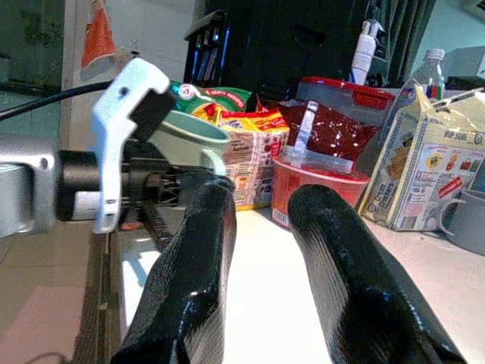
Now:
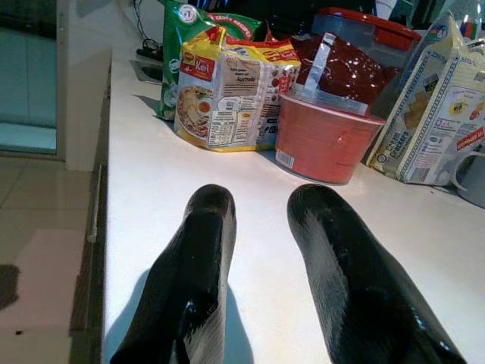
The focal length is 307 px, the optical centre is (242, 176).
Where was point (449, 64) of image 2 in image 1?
[420, 124]
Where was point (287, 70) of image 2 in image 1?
[277, 136]
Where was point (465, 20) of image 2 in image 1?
[430, 83]
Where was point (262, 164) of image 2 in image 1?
[260, 222]
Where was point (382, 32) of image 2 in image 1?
[359, 96]
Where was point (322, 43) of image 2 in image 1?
[307, 110]
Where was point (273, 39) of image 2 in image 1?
[263, 109]
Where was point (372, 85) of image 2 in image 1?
[355, 144]
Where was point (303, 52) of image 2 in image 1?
[291, 117]
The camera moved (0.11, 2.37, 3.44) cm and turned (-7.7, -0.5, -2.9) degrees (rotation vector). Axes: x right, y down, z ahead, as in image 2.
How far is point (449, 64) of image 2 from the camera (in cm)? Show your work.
Match in image 1: (420, 124)
Lens distortion: small
With the camera's turn undone = (420, 124) rotated by (7.7, 0.5, 2.9) degrees = (433, 90)
Shift in y = 90 - 64 = 26 px
Pixels from centre = 90 - 176 = -86 px
Depth = (focal length * move down - pixels from centre * move ahead) / shift = (307 * 2.37 - (-86) * 3.44) / 26 = (727.59 - (-295.84)) / 26 = 1023.43 / 26 = 39.4 cm
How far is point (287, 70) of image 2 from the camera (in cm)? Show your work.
Match in image 1: (277, 136)
Lens distortion: small
With the camera's turn undone = (277, 136) rotated by (7.7, 0.5, 2.9) degrees = (284, 95)
Shift in y = 95 - 70 = 25 px
Pixels from centre = 95 - 176 = -81 px
Depth = (focal length * move down - pixels from centre * move ahead) / shift = (307 * 2.37 - (-81) * 3.44) / 25 = (727.59 - (-278.64)) / 25 = 1006.23 / 25 = 40.2 cm
